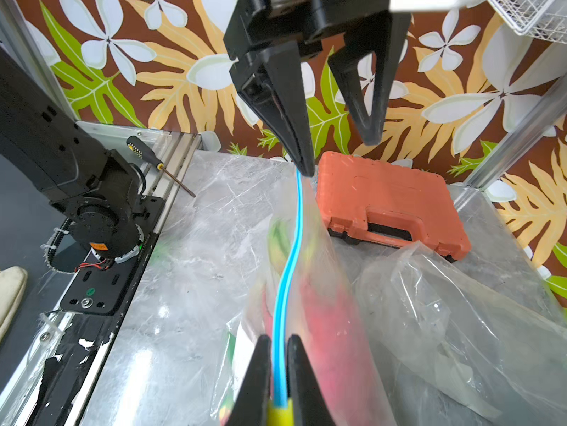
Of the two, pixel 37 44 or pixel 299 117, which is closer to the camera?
pixel 299 117

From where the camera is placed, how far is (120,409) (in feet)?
0.869

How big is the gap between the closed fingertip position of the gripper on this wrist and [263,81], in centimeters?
13.3

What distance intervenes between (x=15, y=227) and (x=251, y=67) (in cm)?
48.0

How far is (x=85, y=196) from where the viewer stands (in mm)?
263

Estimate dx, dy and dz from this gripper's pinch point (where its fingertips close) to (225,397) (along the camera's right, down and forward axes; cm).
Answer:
(-6.8, 15.7, 19.1)

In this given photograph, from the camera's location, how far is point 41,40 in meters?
0.431

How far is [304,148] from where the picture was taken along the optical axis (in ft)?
0.528

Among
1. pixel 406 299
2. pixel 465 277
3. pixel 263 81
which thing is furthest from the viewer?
pixel 465 277

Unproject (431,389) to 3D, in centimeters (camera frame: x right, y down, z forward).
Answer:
(19.7, 22.0, 32.5)

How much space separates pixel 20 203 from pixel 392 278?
59.1 cm

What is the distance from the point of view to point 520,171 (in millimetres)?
563

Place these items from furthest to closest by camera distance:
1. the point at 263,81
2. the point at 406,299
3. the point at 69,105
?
the point at 69,105, the point at 406,299, the point at 263,81

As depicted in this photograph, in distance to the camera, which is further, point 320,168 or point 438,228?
point 320,168

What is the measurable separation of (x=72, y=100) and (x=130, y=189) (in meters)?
0.396

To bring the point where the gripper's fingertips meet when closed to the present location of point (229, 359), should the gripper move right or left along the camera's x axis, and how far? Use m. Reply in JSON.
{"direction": "left", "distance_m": 0.069}

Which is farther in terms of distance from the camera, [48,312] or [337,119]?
[337,119]

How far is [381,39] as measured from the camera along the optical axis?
0.516ft

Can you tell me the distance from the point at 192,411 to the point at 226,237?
22.9cm

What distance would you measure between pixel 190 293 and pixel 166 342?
0.215 feet

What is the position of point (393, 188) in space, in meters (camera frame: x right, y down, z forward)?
(0.217, -0.046, 0.479)

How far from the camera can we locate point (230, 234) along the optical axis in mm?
426

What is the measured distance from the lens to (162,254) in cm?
38.4

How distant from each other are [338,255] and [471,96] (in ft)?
1.376

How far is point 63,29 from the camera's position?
1.374 ft

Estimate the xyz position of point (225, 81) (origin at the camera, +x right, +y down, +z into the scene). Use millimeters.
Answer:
(-120, -252, 486)

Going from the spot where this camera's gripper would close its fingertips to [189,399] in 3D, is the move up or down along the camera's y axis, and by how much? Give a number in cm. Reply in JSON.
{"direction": "down", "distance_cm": 15.6}
